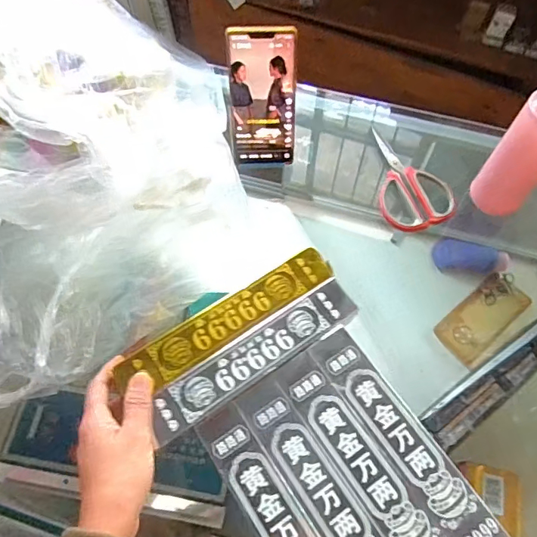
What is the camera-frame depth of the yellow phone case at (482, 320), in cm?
75.4
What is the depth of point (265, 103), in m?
0.543
